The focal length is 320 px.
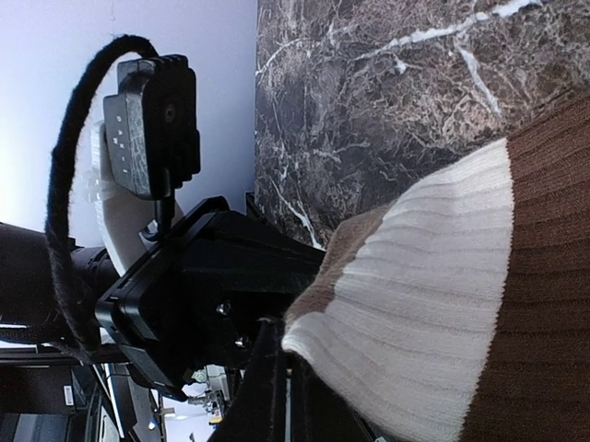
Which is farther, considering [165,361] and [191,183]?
[191,183]

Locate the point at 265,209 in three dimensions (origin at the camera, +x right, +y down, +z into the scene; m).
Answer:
(-0.028, -0.016, 0.419)

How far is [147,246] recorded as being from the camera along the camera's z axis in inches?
5.42

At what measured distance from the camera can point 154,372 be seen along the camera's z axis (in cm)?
11.6

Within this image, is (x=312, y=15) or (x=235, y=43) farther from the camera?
(x=235, y=43)

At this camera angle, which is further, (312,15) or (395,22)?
(312,15)

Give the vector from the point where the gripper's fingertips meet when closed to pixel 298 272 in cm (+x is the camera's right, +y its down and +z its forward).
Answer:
(0.3, -1.1, 3.5)

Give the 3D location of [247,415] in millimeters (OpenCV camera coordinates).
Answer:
(-6, 31, 44)

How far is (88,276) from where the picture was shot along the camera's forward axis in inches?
6.09

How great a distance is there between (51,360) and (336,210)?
648mm

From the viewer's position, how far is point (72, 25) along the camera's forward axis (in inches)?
12.98

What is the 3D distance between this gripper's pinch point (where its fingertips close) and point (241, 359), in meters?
0.071

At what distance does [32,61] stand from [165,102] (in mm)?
451

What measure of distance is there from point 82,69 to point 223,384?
111.5 cm

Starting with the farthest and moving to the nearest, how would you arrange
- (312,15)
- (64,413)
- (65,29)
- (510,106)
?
(64,413), (65,29), (312,15), (510,106)

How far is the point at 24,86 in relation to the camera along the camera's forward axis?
334 millimetres

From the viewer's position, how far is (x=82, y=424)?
3.037m

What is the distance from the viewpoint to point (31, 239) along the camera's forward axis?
0.129 metres

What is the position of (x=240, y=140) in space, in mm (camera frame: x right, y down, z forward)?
(-72, -127, 477)

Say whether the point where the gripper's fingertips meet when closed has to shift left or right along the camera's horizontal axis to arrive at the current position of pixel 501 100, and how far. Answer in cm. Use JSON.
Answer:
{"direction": "right", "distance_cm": 7.9}

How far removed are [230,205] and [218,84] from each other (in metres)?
0.199

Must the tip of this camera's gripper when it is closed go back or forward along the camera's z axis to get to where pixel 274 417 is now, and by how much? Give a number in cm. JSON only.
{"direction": "back", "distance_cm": 3.5}

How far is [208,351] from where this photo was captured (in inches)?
5.47

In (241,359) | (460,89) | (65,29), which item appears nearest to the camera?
(460,89)

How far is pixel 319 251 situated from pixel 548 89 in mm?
107

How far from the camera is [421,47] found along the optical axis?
126 mm

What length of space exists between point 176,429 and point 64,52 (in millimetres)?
3782
